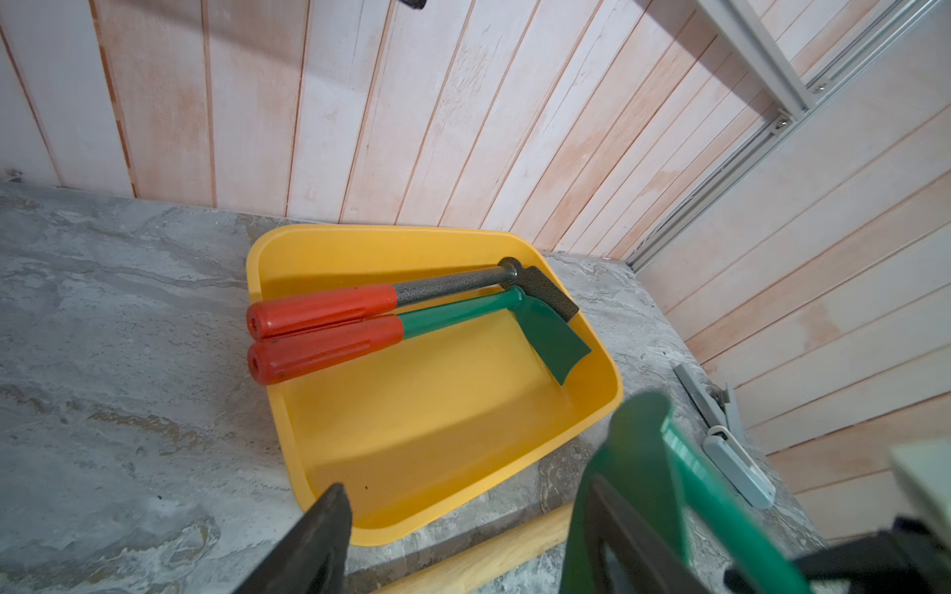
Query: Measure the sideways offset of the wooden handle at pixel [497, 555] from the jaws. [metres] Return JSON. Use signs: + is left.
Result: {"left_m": -0.024}
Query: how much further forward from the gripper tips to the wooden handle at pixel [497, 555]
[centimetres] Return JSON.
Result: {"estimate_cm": 8.8}
